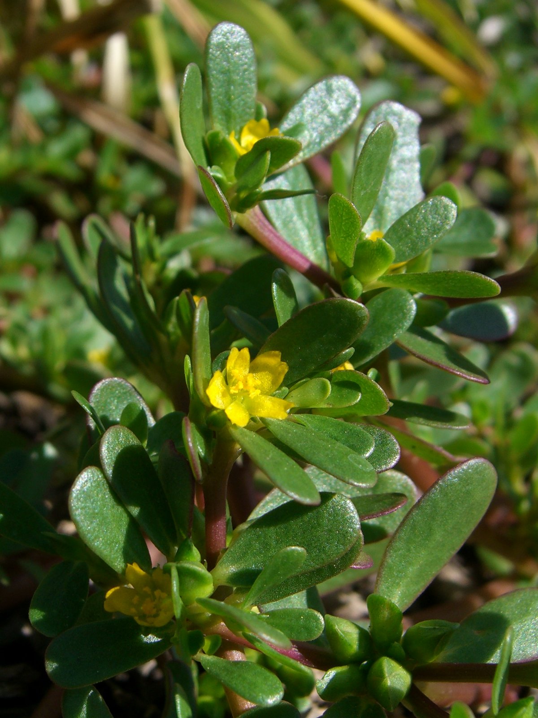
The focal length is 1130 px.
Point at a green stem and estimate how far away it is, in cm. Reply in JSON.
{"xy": [217, 495], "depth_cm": 14.3}
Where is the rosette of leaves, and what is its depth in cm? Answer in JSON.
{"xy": [242, 108], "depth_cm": 16.1}
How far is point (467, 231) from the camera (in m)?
0.175
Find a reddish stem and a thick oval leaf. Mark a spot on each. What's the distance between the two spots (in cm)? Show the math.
Reddish stem: at (283, 247), depth ≈ 16.0 cm
Thick oval leaf: at (294, 534), depth ≈ 14.1 cm
Gap across the image ≈ 3.8 cm
Depth gap = 16.0 - 14.1 = 1.9 cm
Distance = √(gap across the image² + depth gap²) = √(3.8² + 1.9²) = 4.2 cm
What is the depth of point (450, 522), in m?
0.149
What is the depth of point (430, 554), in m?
0.150
